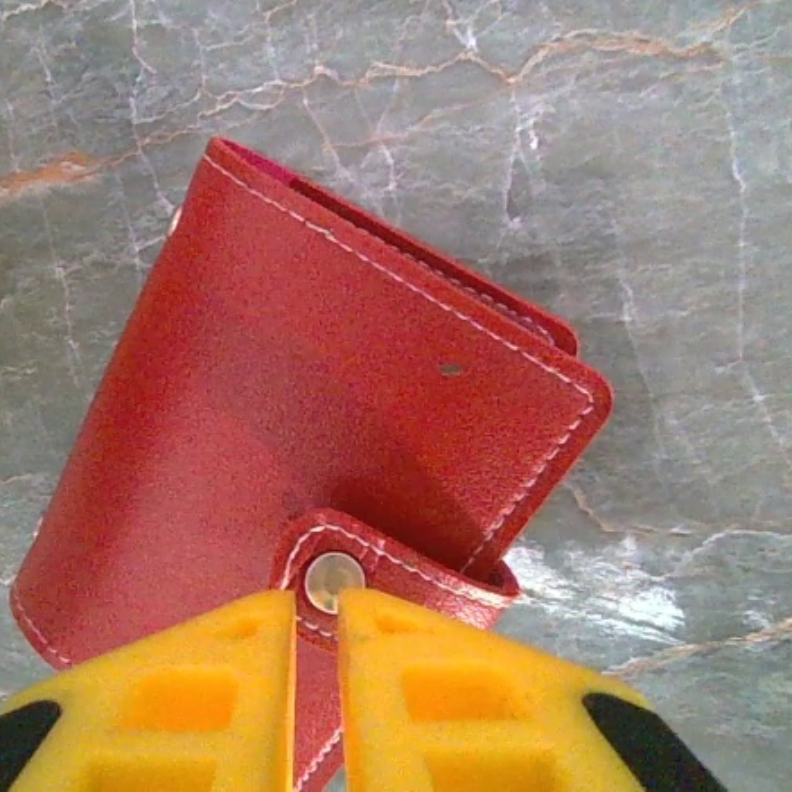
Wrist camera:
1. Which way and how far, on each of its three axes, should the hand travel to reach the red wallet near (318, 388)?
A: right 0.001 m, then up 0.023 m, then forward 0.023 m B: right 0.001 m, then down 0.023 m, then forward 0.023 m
A: right 0.001 m, then up 0.023 m, then forward 0.023 m
